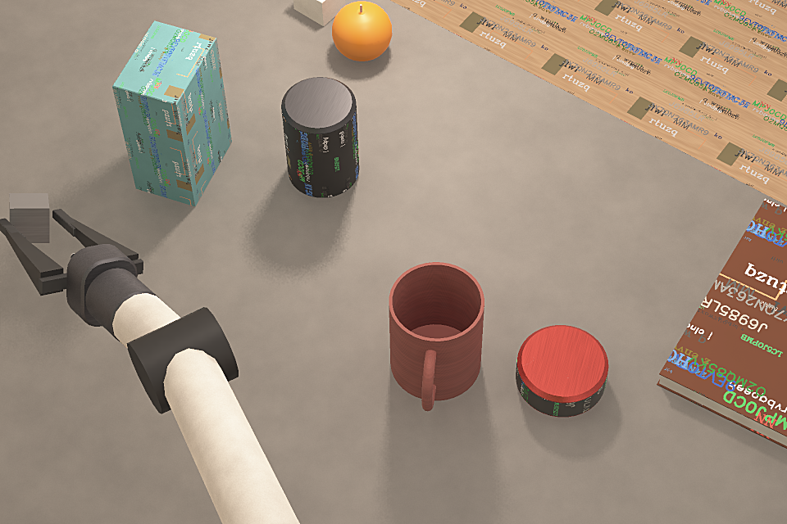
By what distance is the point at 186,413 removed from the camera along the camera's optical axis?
1096 mm

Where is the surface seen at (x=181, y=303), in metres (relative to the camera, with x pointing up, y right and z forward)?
(-0.041, -0.208, 1.580)

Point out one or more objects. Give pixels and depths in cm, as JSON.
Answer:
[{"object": "can", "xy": [320, 137], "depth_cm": 156.9}]

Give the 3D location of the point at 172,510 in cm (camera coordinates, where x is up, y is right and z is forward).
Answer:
(-22.4, -19.9, 145.0)

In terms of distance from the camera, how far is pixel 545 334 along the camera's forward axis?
1512 millimetres

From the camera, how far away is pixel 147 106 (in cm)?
153.8

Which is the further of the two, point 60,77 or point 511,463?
point 60,77

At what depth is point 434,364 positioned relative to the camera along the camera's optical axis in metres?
1.432

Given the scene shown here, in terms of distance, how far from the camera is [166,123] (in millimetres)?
1548

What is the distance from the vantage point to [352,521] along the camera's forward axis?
1441mm

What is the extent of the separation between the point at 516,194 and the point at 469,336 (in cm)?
25.8

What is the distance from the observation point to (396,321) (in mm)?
1440

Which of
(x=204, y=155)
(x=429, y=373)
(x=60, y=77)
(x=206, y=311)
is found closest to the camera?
(x=206, y=311)

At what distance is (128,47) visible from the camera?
5.833 feet

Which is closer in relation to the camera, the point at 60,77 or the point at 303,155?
the point at 303,155

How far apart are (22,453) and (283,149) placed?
0.426 metres

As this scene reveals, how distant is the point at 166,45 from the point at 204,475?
623 mm

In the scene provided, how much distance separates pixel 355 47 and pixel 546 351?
0.425 meters
